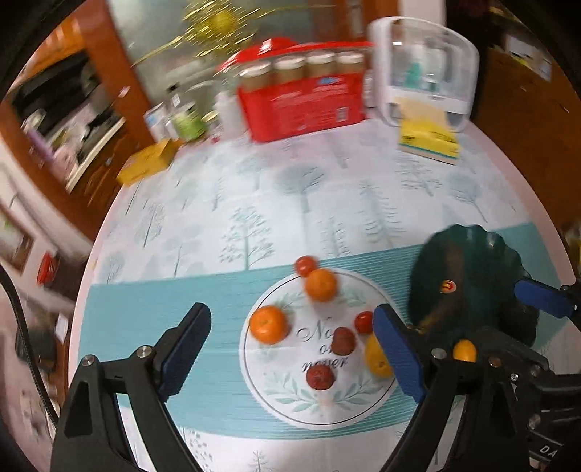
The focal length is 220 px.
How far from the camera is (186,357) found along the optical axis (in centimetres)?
7.7

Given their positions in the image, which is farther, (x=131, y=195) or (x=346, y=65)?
(x=131, y=195)

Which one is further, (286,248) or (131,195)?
(131,195)

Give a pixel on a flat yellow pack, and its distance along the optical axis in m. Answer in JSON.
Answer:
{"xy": [147, 162], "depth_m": 0.492}

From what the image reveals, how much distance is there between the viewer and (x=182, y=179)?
470mm

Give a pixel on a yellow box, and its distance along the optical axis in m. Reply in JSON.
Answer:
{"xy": [430, 140], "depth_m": 0.345}

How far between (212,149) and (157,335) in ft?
1.50

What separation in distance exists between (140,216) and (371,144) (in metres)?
0.55

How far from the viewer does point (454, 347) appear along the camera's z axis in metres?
0.19

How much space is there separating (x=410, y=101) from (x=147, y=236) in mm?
627

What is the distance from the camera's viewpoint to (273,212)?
363 millimetres

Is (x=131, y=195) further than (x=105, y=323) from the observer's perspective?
Yes

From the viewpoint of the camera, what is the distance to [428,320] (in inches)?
7.80

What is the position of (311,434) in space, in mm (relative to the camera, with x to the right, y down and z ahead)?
(25, 212, 184)

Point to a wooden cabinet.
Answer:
(73, 109)

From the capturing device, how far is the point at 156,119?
51.3 cm

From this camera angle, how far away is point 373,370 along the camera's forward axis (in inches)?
7.71

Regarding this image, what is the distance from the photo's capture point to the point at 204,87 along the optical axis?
0.43 meters

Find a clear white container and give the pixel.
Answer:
(425, 69)

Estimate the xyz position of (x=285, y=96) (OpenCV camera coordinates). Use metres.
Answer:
(-0.007, -0.303, 0.379)

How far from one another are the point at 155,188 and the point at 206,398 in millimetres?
487
